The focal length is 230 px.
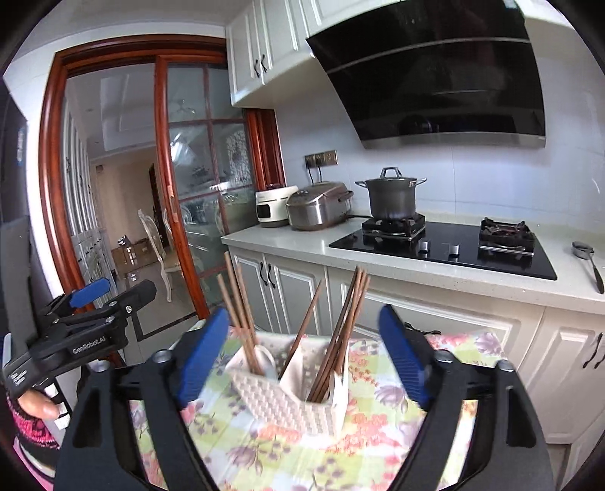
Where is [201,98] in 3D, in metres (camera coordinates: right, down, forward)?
(-0.703, -1.036, 1.244)

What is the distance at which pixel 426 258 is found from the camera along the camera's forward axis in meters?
0.620

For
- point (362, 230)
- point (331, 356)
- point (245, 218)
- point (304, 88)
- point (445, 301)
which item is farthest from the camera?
point (245, 218)

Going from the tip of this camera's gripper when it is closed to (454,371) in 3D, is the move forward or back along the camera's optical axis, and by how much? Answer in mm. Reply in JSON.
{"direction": "back", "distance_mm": 60}

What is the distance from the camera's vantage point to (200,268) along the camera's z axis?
1451 mm

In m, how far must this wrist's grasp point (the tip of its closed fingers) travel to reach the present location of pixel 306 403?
0.193

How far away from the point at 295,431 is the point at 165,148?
1449 millimetres

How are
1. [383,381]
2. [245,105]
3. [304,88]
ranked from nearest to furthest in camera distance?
[383,381]
[304,88]
[245,105]

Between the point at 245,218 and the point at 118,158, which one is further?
the point at 118,158

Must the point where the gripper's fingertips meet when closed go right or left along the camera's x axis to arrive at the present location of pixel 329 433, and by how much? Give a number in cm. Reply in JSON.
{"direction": "right", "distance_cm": 3.6}

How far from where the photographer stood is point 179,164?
4.070 feet

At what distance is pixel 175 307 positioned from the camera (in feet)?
7.464

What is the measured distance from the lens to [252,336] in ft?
1.056

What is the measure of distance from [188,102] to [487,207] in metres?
1.827

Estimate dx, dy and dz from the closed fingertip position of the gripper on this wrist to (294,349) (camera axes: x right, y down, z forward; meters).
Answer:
(-0.015, 0.103, 0.177)

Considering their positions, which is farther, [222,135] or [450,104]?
[222,135]

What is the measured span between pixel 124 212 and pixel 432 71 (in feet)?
19.658

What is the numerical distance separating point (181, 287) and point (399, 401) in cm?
307.6

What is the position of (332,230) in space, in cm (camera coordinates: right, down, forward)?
(13.2, -9.0, 109.6)

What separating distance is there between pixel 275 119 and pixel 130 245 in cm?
500.5

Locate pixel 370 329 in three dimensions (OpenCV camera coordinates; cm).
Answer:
(23.9, 28.8, 78.8)

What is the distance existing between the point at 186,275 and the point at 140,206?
477.6 centimetres

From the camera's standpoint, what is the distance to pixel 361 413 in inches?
12.13

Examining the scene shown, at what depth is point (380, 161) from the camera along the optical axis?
3.718 ft

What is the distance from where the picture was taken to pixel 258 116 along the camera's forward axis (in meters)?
1.527

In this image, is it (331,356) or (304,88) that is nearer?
(331,356)

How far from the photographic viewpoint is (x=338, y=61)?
2.450ft
